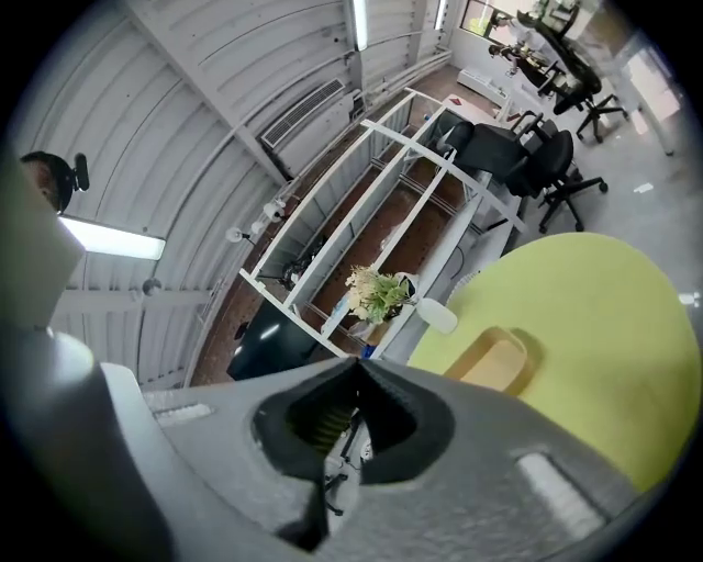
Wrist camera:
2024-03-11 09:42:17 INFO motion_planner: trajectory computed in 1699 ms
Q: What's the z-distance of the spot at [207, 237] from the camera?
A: 180 cm from the camera.
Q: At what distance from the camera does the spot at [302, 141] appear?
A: 174 cm from the camera.
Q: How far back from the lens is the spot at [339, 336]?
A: Estimated at 212 cm.
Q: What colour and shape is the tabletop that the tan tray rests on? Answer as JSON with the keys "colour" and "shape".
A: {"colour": "yellow-green", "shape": "round"}
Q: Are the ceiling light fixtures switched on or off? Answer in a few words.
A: Switched on
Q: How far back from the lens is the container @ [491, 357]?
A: That's 26 cm.
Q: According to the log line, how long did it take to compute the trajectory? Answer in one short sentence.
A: The trajectory was computed in 1699 ms.
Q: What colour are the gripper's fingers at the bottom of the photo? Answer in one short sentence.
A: The gripper's fingers are black.
